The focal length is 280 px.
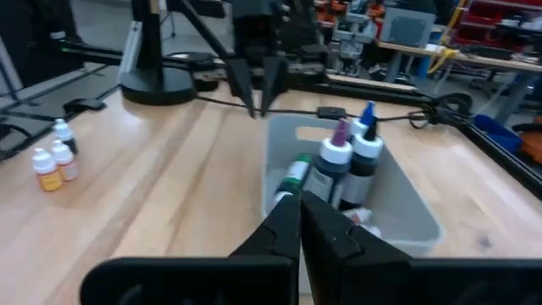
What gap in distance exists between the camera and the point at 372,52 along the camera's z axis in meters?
2.168

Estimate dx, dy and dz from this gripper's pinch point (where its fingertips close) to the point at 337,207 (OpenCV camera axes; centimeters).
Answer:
(5.9, 3.8, 18.7)

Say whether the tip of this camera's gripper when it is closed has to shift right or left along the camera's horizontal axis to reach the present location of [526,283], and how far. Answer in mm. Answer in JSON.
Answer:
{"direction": "right", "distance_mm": 23}

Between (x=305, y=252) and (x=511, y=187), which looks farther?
(x=511, y=187)

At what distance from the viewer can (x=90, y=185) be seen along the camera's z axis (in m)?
0.314

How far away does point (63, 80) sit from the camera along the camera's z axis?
2514 millimetres

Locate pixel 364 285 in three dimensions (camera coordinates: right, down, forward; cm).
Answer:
(1.6, 2.3, 4.9)

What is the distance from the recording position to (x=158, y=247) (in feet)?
0.845

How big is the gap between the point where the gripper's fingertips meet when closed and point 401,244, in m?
0.125

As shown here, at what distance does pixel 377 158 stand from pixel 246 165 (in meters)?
0.176

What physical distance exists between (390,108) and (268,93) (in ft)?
1.401

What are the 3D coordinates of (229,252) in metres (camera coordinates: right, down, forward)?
(-0.041, 0.094, 0.264)

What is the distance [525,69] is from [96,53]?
8.795ft

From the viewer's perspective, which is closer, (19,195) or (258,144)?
(19,195)

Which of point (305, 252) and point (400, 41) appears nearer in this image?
point (305, 252)

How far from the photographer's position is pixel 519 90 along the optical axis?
2357 mm

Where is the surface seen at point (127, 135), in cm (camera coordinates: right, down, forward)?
(-21.6, -2.7, 40.9)

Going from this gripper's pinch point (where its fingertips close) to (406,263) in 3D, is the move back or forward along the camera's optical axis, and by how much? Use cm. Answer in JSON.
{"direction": "back", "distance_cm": 7.3}

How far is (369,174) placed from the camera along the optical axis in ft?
0.946

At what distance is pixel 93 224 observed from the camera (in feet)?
0.886

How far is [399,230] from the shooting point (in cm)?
26.2

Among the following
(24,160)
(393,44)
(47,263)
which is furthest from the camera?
(393,44)

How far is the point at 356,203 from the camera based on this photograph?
308 mm

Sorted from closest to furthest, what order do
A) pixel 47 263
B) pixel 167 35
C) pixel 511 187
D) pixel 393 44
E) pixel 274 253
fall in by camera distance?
pixel 274 253
pixel 47 263
pixel 511 187
pixel 393 44
pixel 167 35

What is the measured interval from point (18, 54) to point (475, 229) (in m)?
2.991

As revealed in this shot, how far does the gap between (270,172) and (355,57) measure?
6.326 ft

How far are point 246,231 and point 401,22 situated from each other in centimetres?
215.2
